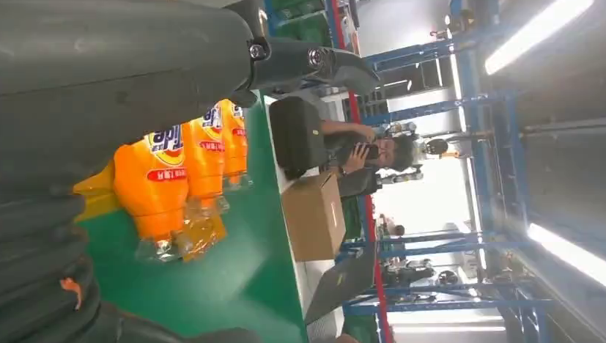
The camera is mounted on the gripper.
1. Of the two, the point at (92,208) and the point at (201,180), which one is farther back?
The point at (201,180).
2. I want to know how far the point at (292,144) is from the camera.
Around 35.5 inches.
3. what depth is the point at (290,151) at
Around 35.6 inches.
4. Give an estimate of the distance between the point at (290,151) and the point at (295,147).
Around 0.7 inches.
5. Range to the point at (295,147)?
Around 35.5 inches.
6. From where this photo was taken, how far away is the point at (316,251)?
Around 34.8 inches.
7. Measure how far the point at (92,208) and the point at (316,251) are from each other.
Around 25.3 inches.
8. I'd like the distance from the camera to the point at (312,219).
Around 34.5 inches.
